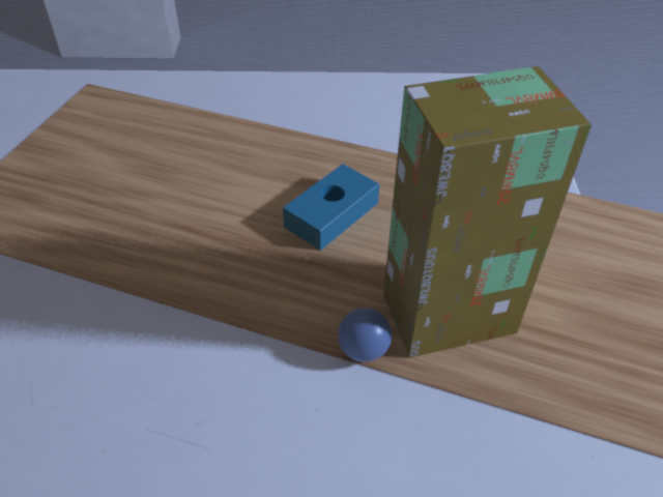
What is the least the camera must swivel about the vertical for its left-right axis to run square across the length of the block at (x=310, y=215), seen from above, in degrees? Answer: approx. 41°
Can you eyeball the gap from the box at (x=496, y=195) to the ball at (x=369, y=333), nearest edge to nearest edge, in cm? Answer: approx. 1.2 centimeters
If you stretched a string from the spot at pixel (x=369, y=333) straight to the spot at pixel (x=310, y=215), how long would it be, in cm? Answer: approx. 14.2 centimeters
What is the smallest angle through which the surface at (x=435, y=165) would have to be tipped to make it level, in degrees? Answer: approx. 89°
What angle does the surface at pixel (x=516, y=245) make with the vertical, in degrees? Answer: approx. 0°
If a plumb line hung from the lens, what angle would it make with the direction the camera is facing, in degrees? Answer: approx. 43°
